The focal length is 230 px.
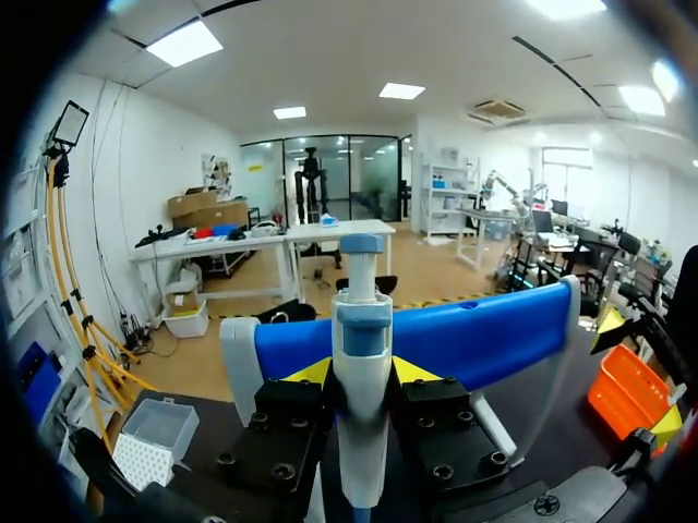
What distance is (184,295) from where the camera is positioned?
150.8 cm

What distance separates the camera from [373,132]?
4.962 metres

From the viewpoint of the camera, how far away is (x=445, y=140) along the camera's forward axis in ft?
12.735

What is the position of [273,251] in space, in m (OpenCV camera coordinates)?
(-1.461, -0.363, 3.722)

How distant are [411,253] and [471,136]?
307.9 centimetres

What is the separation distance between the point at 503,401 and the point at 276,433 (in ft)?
1.426

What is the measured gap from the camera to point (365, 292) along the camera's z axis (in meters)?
0.093

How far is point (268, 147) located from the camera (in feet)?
15.670

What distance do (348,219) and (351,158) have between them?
1559 mm

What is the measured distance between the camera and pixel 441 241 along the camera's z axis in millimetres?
4065

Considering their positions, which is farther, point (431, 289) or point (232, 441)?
point (431, 289)

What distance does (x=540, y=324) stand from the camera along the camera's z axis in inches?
5.17

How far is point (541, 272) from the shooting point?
1318 mm

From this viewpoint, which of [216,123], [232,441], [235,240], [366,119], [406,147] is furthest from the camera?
[406,147]

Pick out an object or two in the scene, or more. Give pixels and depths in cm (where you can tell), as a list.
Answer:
- pipette (362, 326): 8.5 cm
- tip box (158, 436)

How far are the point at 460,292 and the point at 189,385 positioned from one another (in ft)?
8.443

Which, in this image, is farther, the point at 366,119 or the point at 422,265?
the point at 366,119

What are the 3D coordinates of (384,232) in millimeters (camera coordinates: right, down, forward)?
(179, -290, 1657)
